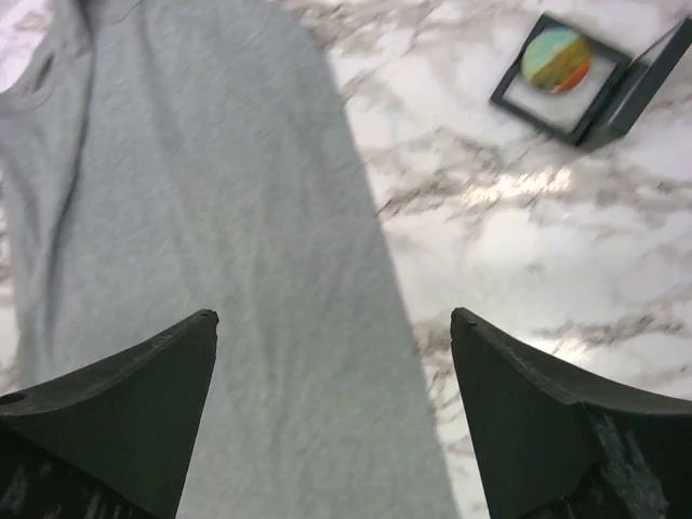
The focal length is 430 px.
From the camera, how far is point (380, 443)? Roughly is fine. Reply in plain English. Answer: Point (380, 443) appears at a camera distance of 36 centimeters.
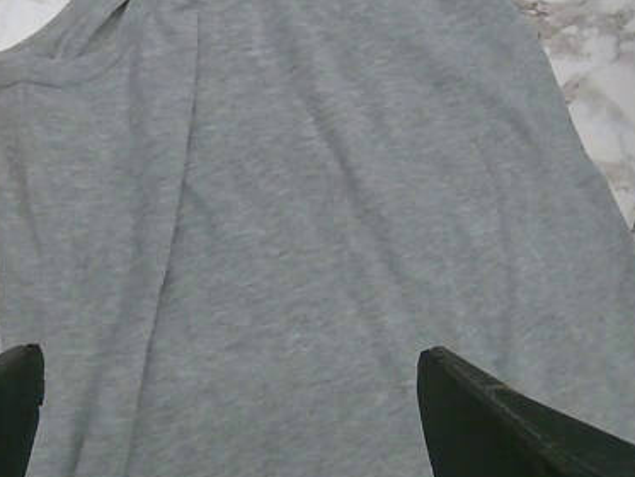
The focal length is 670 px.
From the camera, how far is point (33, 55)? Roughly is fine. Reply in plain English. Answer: Point (33, 55) appears at a camera distance of 35 centimeters.
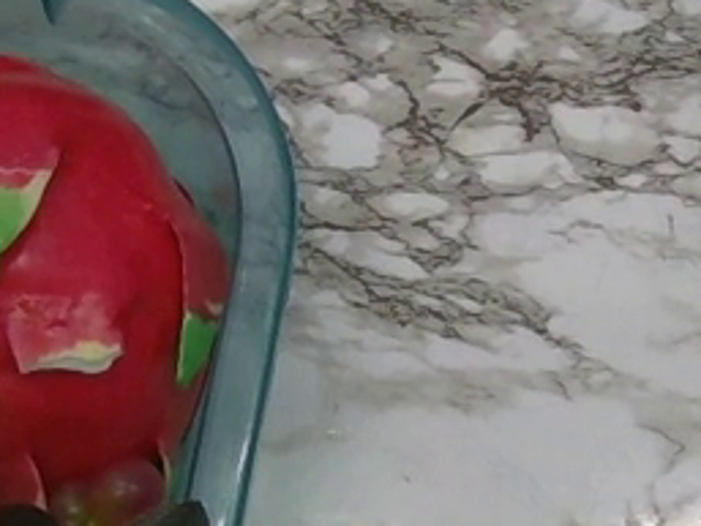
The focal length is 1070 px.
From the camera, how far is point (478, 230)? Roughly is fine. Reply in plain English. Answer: Point (478, 230) appears at a camera distance of 37 centimeters.
